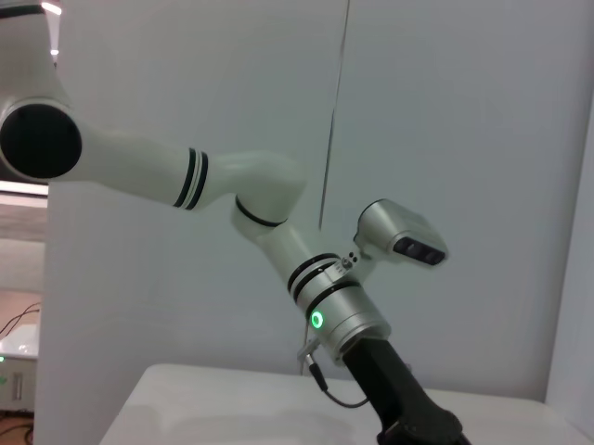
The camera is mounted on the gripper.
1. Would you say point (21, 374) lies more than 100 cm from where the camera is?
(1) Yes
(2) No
(1) Yes
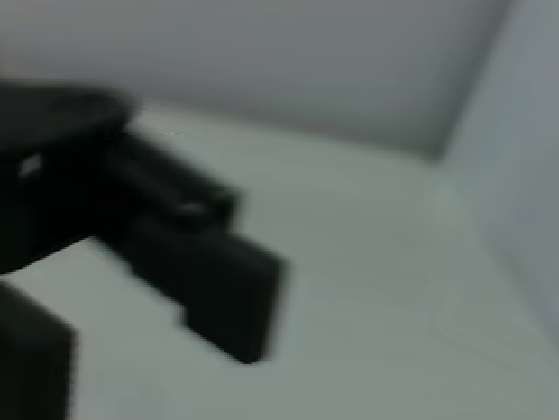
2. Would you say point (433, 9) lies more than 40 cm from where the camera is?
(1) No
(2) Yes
(2) Yes
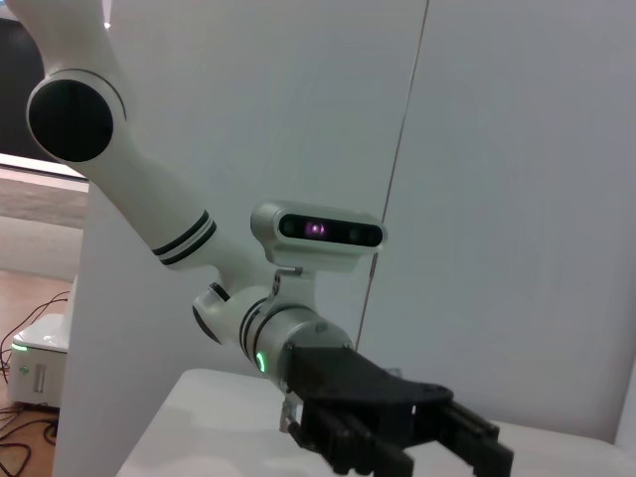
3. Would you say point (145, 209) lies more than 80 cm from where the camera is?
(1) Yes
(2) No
(2) No
